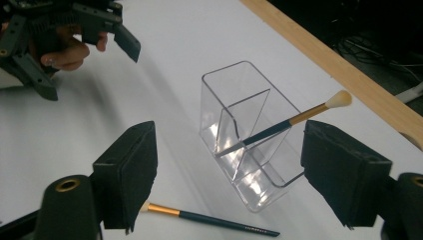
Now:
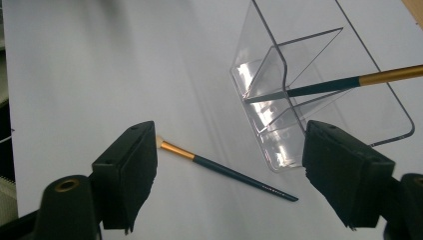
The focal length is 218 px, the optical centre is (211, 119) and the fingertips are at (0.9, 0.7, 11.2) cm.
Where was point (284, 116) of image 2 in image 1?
[246, 161]
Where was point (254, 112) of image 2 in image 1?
[225, 163]
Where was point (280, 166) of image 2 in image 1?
[258, 206]
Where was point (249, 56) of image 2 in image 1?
[213, 119]
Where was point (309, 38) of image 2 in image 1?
[248, 99]
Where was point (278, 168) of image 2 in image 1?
[256, 208]
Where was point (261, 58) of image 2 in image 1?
[218, 119]
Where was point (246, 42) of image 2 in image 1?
[207, 109]
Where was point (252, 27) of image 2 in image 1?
[208, 98]
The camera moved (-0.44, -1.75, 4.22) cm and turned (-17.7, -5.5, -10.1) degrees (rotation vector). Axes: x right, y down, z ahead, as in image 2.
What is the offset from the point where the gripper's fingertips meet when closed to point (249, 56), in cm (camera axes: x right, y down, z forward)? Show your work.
In image 1: (213, 119)
Lens distortion: small
With the camera's turn undone = (213, 119) rotated by (17.7, 5.5, 10.1) degrees = (241, 52)
Shift in x = 241 - 249 = -8 px, too small to triangulate
Depth ≈ 18.5 cm
Right of the camera = (x - centre x) * depth / focal length = (249 - 211) * 18.5 / 218 = 3.2 cm
Down from the camera = (y - centre y) * depth / focal length = (56 - 119) * 18.5 / 218 = -5.3 cm
Offset = (right, down, depth) - fingertips = (3.2, -5.3, 18.5) - (0.9, 0.7, 11.2) = (2.3, -6.0, 7.3) cm
Would closing now pinch that exact spot? no
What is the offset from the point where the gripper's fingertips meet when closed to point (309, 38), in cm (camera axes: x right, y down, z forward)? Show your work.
In image 1: (248, 99)
Lens distortion: small
With the camera's turn undone = (248, 99) rotated by (17.7, 5.5, 10.1) degrees = (283, 36)
Shift in x = 283 - 309 = -26 px
Pixels from centre = 283 - 211 = 72 px
Depth = (focal length * move right - pixels from centre * move ahead) / shift = (218 * (-0.44) - 72 * 4.22) / (-26) = (-95.92 - 303.84) / (-26) = -399.76 / (-26) = 15.4 cm
Right of the camera = (x - centre x) * depth / focal length = (309 - 211) * 15.4 / 218 = 6.9 cm
Down from the camera = (y - centre y) * depth / focal length = (38 - 119) * 15.4 / 218 = -5.7 cm
Offset = (right, down, depth) - fingertips = (6.9, -5.7, 15.4) - (0.9, 0.7, 11.2) = (6.0, -6.4, 4.2) cm
Would closing now pinch that exact spot? no
